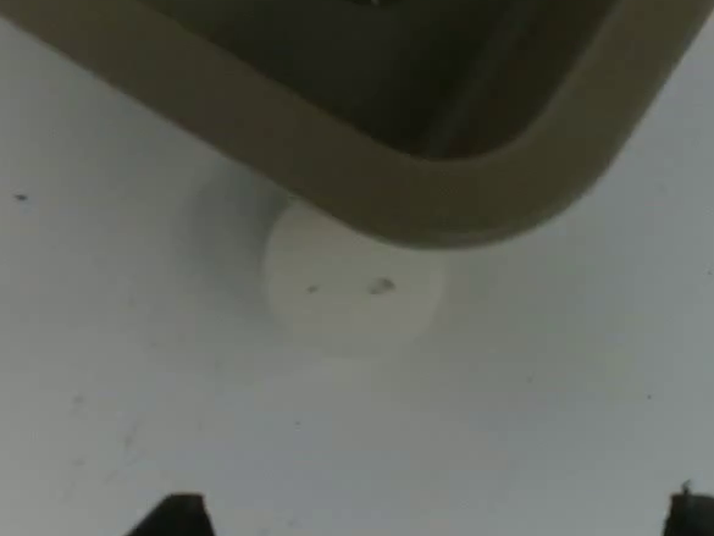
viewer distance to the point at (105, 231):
26.7 cm
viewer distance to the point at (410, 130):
27.0 cm
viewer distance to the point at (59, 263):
26.5 cm
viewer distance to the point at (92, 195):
26.9 cm
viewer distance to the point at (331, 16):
27.8 cm
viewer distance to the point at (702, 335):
25.8 cm
